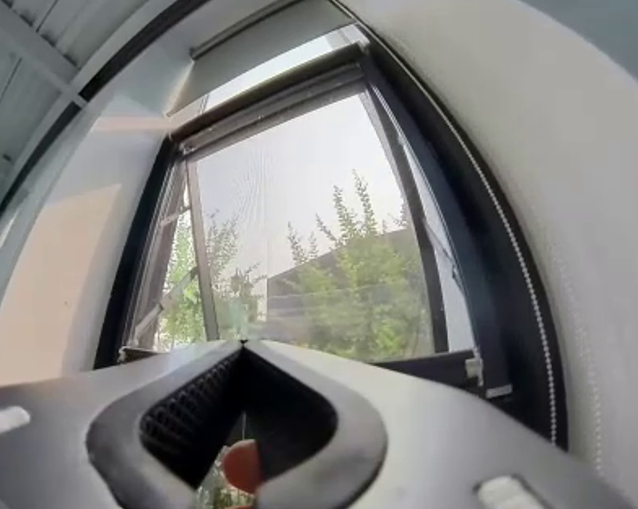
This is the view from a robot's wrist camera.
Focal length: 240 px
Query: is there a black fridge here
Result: nope
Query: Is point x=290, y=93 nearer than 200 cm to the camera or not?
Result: yep
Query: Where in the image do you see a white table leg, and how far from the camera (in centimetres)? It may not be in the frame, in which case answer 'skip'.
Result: skip
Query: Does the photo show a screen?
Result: yep
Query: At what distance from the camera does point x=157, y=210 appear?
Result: 58.6 cm
